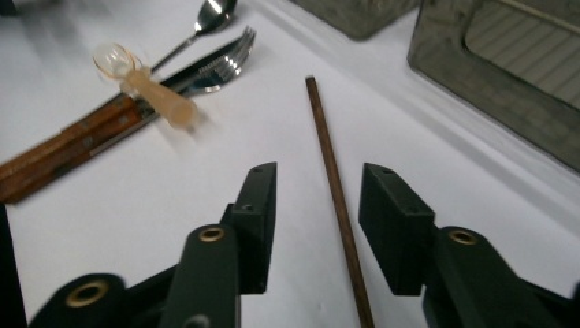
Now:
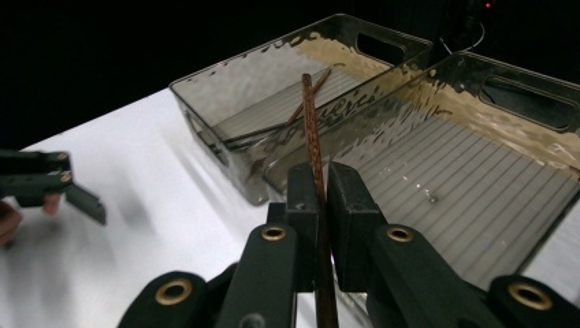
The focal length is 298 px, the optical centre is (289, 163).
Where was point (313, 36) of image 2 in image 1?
out of view
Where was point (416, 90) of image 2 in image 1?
out of view
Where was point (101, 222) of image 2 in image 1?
out of view
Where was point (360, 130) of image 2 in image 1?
out of view
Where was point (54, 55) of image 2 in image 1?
out of view
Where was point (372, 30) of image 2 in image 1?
out of view
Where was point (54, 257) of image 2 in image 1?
[63, 19]
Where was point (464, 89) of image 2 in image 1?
out of view
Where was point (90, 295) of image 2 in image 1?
[98, 34]
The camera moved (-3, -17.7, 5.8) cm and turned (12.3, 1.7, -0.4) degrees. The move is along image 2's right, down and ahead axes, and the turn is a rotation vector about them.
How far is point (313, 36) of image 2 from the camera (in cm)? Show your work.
In image 1: out of view, so can't triangulate
Estimated depth ≈ 41.5 cm
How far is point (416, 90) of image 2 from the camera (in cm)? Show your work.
In image 1: out of view, so can't triangulate
Estimated depth ≈ 30.0 cm
